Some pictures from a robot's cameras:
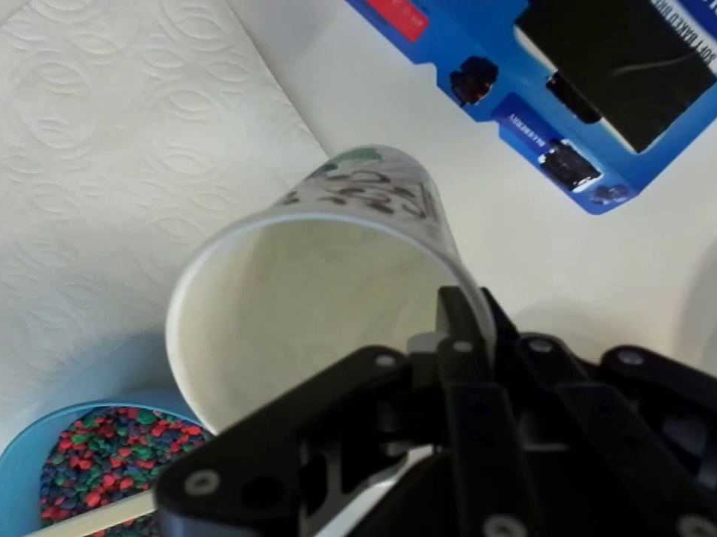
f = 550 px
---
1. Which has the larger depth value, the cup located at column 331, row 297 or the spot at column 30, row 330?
The spot at column 30, row 330.
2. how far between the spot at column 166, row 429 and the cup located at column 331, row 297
About 177 mm.
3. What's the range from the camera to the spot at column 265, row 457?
About 91 mm.
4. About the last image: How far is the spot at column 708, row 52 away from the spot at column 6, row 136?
About 369 mm.
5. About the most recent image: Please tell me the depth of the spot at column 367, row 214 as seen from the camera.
About 139 mm.
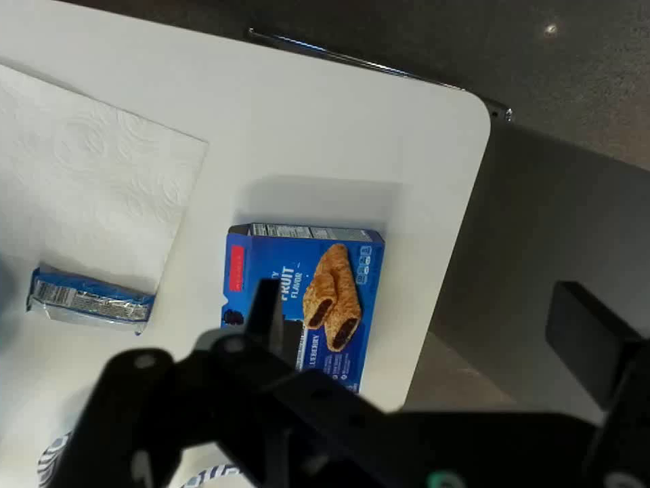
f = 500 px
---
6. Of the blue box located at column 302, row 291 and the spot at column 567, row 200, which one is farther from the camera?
The spot at column 567, row 200.
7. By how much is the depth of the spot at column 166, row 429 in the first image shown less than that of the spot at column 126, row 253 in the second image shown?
185 mm.
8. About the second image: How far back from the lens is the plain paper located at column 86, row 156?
About 481 mm.
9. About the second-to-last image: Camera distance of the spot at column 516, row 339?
About 134 mm.
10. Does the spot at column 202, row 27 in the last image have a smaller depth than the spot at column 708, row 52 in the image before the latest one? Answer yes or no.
No.
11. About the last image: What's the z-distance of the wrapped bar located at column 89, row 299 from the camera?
About 516 mm.
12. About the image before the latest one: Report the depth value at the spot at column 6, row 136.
About 317 mm.
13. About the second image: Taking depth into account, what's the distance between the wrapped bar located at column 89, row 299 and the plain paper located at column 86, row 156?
About 147 mm.
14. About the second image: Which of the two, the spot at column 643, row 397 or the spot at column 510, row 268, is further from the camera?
The spot at column 510, row 268.
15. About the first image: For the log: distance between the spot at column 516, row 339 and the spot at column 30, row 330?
About 335 mm.
